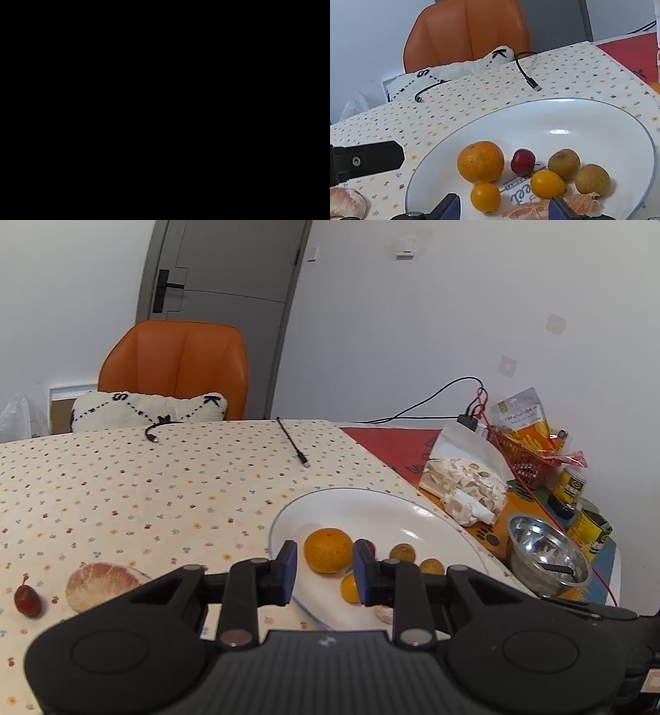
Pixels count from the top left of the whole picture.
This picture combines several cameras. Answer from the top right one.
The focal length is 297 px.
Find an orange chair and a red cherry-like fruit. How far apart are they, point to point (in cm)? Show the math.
Orange chair: pixel (466, 27), depth ≈ 98.8 cm
Red cherry-like fruit: pixel (522, 161), depth ≈ 26.1 cm
Gap in the image plane ≈ 41.3 cm
Depth gap = 98.8 - 26.1 = 72.7 cm
Total distance = √(gap in the image plane² + depth gap²) = √(41.3² + 72.7²) = 83.6 cm
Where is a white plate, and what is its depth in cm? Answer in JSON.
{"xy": [621, 129], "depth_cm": 24.6}
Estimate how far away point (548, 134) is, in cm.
30.3
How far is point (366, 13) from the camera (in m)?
1.587
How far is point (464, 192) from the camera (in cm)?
27.1
